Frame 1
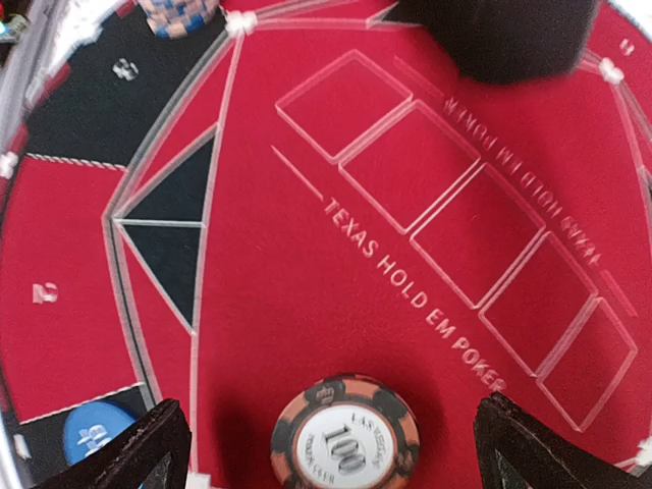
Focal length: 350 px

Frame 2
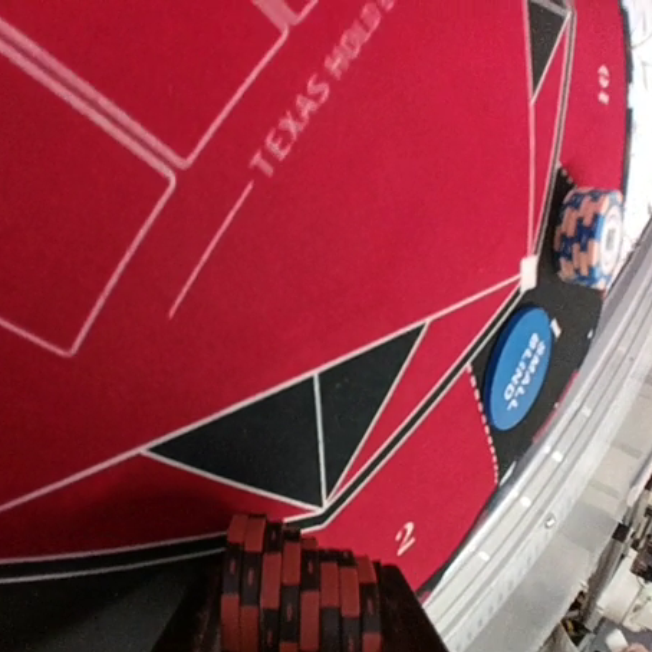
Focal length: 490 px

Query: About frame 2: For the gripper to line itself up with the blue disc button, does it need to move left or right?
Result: right
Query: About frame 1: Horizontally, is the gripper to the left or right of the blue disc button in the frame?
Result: right
